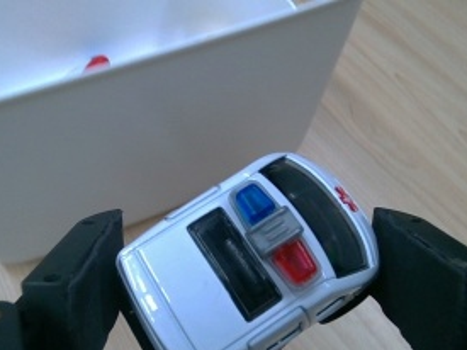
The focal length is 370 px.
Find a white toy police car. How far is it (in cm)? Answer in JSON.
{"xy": [245, 274], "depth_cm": 7.8}
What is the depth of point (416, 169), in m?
0.291
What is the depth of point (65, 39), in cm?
30.4
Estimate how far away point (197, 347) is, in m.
0.073
